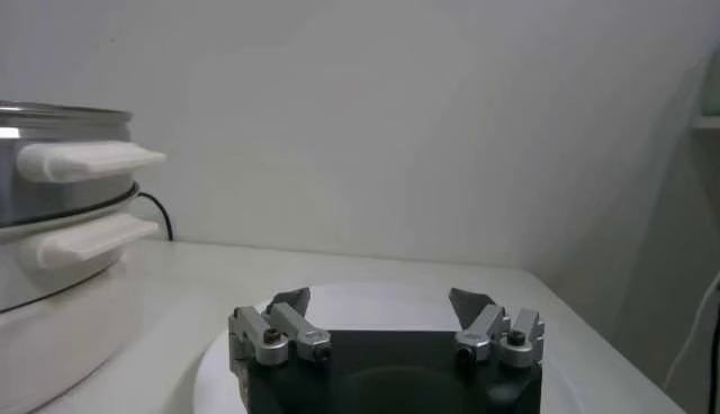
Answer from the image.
Q1. distance from camera to pixel (640, 266)? Report lengths in centimeters.
A1. 63.3cm.

Q2. Camera distance of pixel (174, 43)? Report lengths in centimeters.
A2. 57.2cm.

Q3. How far off is pixel (56, 163) from whoever took this picture? Report lengths in centimeters.
A3. 23.3cm.

Q4. 100cm: is pixel (577, 62) farther than that from the camera?
A4. Nope.

Q5. Pixel (606, 132) from pixel (206, 374), distance? Report lengths in centimeters.
A5. 63.9cm.

Q6. Depth estimate for pixel (606, 132), please. Report lengths in centimeters.
A6. 58.0cm.

Q7. At what distance from the camera does pixel (206, 374) appear? Report lengths in centimeters.
A7. 29.7cm.

Q8. In this picture, how far from the camera is pixel (430, 93)? Report lengths in centimeters.
A8. 57.3cm.

